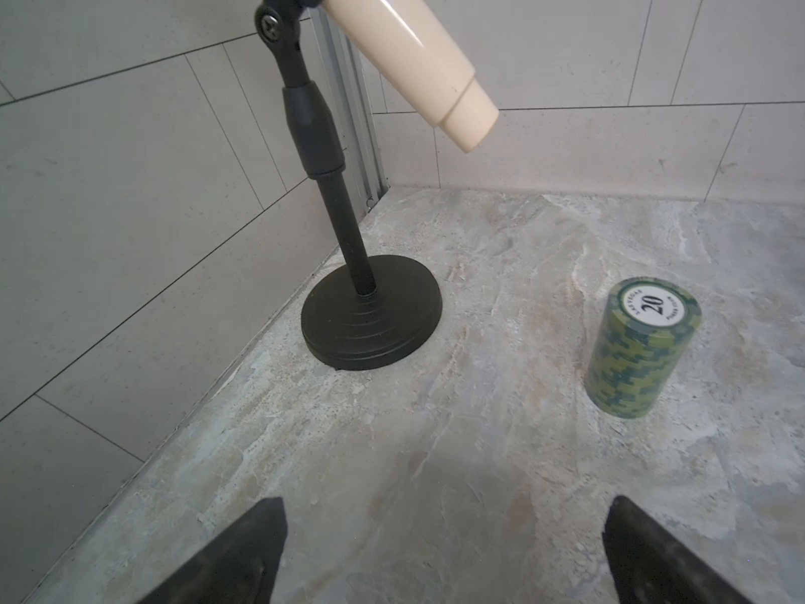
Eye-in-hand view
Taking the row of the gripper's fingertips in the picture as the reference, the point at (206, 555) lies below it.
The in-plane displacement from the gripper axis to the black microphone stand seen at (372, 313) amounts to 2 inches left and 1 inch down.
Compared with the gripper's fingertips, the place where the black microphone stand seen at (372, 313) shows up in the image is higher.
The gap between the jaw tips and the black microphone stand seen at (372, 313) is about 7 inches.
